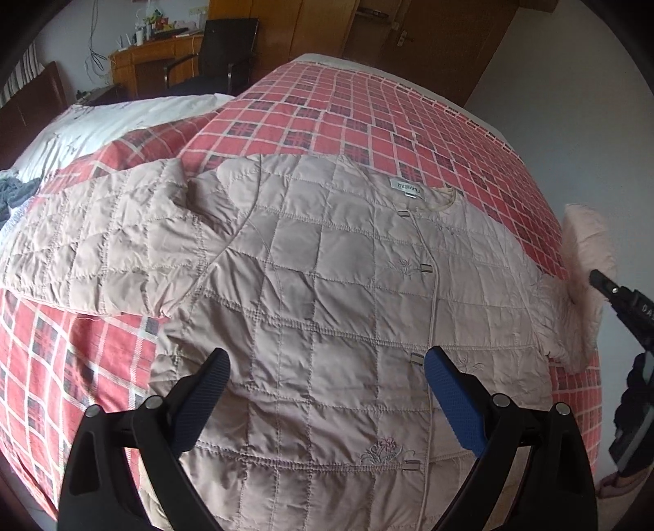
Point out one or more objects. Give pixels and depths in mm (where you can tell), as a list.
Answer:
- red plaid bedspread (367, 119): 434 mm
- wooden desk (159, 61)
- beige quilted jacket (319, 294): 220 mm
- dark garment (16, 192)

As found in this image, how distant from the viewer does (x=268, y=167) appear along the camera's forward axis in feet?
0.908

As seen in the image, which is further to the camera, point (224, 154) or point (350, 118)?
point (350, 118)

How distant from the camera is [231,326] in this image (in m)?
0.181

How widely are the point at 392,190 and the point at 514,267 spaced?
232mm

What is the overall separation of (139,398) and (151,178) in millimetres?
216

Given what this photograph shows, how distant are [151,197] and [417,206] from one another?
32.1cm

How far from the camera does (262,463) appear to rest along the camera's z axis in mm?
131

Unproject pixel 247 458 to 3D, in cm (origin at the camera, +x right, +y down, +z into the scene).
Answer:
(-5.4, 12.0, 12.9)

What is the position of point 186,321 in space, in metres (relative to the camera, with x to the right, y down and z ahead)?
(-0.106, 0.032, 0.164)

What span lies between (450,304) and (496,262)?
13.8 centimetres

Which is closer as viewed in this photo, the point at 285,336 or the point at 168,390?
the point at 168,390

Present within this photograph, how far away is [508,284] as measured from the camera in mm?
296

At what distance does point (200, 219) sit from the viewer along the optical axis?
20.9 centimetres

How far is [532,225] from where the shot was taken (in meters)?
0.439

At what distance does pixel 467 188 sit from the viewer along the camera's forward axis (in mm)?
408

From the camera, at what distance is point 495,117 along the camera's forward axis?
140.2 cm

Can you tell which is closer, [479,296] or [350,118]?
[479,296]
